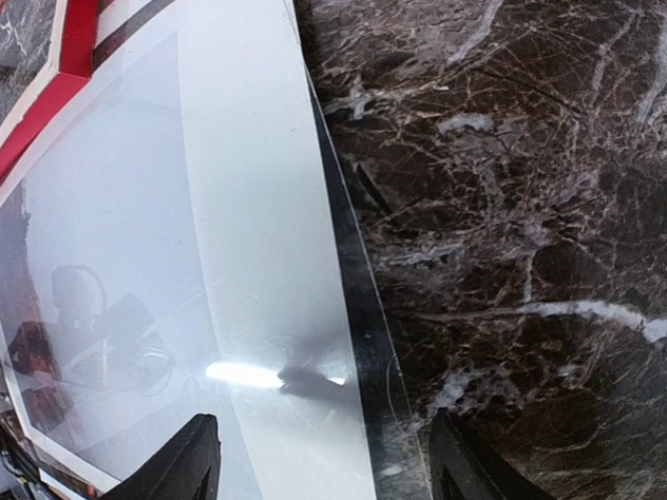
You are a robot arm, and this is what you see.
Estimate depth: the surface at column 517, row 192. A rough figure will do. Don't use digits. Nine centimetres.
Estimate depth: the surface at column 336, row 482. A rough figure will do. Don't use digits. Eleven centimetres.
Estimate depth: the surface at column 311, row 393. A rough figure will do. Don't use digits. Eleven centimetres.
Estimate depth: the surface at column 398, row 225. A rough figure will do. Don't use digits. Ten centimetres.
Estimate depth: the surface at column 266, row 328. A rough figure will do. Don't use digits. Eleven centimetres.
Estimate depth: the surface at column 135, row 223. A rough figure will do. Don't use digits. Thirteen centimetres.
